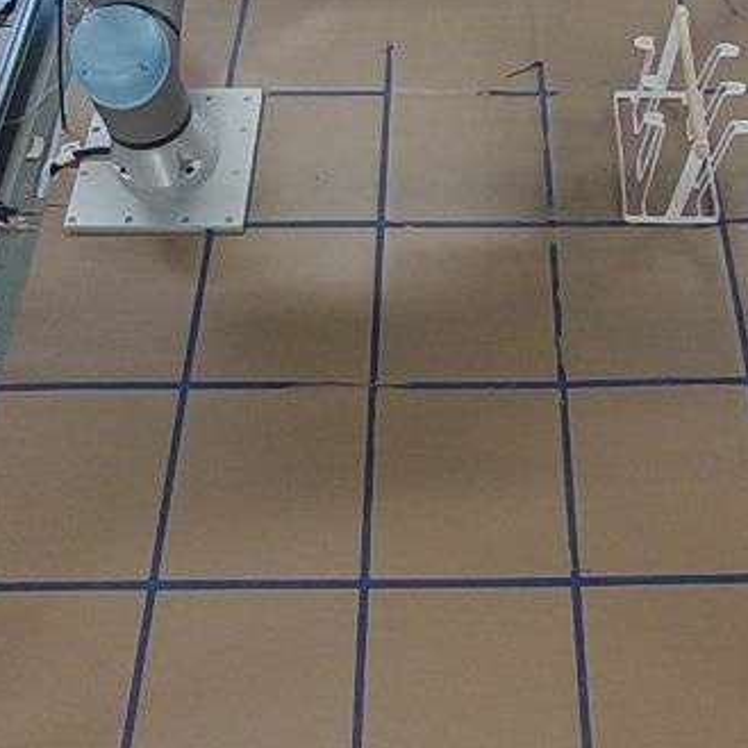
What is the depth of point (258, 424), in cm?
103.8
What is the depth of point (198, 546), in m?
0.967
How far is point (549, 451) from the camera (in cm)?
101.8
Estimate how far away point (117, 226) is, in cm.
118.0
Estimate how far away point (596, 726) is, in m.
0.871
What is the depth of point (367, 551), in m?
0.963
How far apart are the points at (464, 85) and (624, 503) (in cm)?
67.0
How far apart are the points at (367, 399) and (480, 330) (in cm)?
17.2
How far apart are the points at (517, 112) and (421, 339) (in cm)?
40.2
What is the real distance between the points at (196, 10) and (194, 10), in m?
0.004
